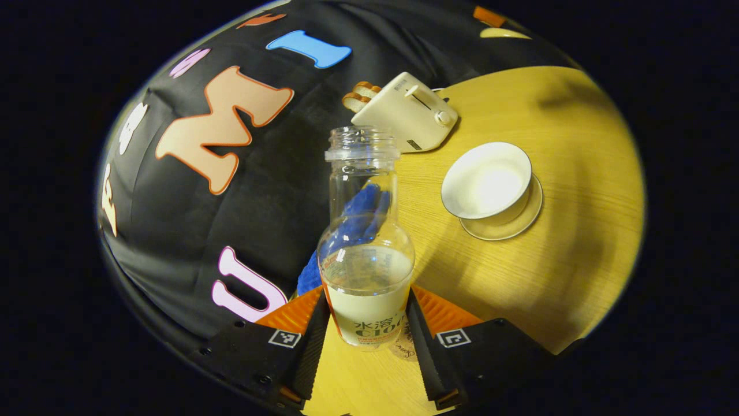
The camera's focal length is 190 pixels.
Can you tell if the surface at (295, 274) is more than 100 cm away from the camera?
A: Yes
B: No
B
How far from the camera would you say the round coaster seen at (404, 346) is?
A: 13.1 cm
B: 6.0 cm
A
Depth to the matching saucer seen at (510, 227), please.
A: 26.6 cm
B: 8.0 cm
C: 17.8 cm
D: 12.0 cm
D
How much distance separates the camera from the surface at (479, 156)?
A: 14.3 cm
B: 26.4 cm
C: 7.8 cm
A
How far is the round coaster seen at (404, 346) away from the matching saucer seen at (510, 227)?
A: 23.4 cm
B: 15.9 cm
B
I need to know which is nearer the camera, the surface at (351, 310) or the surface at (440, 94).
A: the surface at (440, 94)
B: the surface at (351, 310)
B
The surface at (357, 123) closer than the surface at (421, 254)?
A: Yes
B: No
B
